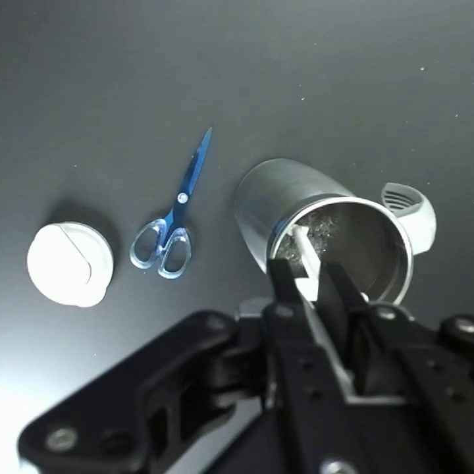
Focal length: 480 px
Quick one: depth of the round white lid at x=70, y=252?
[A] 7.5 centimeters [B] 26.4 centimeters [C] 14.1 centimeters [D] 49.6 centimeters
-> D
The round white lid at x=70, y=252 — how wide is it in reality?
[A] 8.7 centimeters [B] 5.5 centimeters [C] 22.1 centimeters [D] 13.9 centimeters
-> A
